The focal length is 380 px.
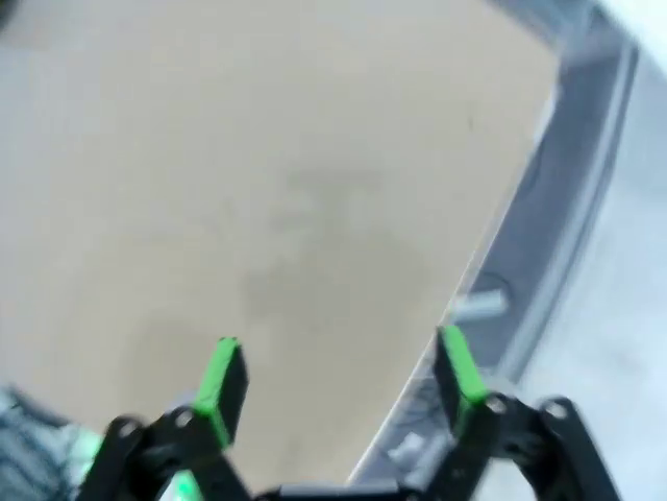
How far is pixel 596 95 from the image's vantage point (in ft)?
4.292

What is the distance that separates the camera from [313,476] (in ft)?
1.241

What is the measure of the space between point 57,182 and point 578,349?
157.9 centimetres

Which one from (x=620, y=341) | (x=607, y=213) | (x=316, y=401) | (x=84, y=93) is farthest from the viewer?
(x=607, y=213)

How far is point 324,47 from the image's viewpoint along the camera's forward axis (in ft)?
0.961

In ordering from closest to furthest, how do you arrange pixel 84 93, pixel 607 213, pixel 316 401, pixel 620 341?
pixel 84 93
pixel 316 401
pixel 620 341
pixel 607 213

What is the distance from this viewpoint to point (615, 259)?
1176 mm

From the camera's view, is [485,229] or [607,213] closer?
[485,229]

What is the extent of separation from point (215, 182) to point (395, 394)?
0.880 ft

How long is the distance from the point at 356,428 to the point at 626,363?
110.8cm

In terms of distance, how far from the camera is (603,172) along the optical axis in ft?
4.403

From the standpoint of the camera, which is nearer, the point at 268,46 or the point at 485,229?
the point at 268,46

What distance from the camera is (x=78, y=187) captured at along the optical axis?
0.923 ft

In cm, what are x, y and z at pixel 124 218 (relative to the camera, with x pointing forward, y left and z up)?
(29.4, 18.3, 3.4)

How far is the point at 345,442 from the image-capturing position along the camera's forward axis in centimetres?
37.2

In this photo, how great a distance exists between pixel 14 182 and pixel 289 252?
287 millimetres

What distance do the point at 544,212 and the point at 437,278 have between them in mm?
1286

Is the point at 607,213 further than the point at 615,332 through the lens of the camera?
Yes

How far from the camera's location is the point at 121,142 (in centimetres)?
28.1

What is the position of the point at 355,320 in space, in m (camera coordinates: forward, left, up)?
(0.343, -0.020, -0.058)

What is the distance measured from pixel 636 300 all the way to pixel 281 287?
1.282 metres

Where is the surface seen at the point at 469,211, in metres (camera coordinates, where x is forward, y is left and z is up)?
(0.338, -0.127, 0.044)

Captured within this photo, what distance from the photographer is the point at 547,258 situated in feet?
4.611
